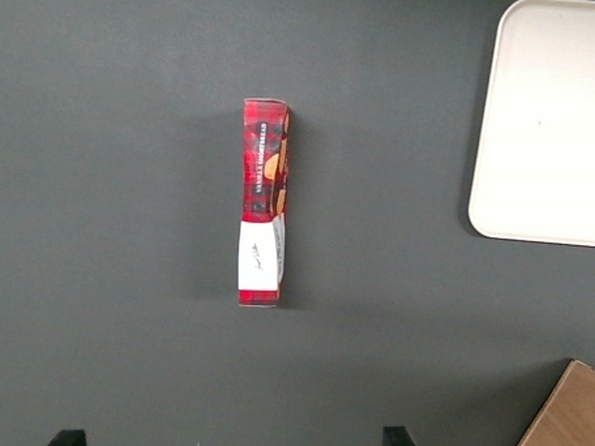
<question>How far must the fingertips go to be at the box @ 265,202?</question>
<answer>Close to 15.0 in.</answer>
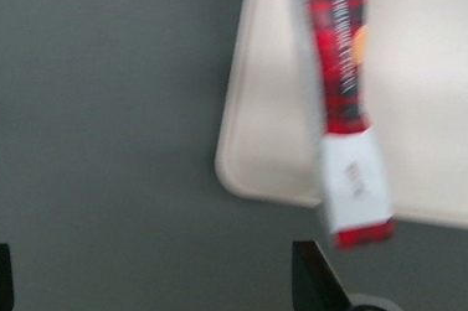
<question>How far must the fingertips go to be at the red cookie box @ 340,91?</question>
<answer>Close to 8.2 in.</answer>
